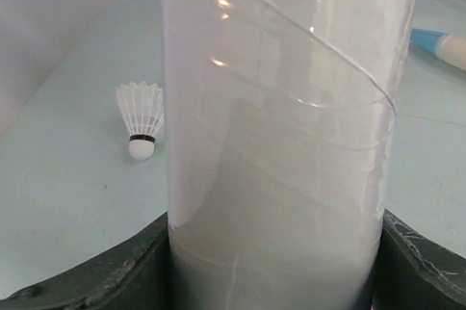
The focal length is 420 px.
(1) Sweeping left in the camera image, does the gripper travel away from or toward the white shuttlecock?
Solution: toward
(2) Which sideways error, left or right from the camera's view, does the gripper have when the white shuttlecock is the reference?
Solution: right
